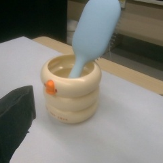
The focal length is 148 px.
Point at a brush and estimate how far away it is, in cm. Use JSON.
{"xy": [96, 30], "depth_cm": 23.9}
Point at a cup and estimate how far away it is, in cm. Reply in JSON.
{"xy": [71, 97], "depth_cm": 23.0}
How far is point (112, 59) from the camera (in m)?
1.867
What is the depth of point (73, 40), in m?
0.263
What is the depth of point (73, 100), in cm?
23.7
